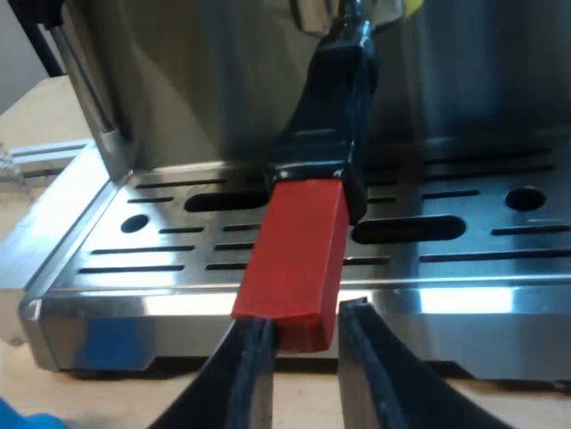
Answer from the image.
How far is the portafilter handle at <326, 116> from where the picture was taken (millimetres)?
162mm from the camera.
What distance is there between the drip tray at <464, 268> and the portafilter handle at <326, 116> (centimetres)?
Just about 11.5cm.
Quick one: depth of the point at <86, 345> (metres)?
0.296m.
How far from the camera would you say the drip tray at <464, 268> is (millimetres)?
Its depth is about 242mm.
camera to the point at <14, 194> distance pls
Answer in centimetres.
Roughly 42.7cm from the viewpoint.
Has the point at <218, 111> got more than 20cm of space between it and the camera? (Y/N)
Y
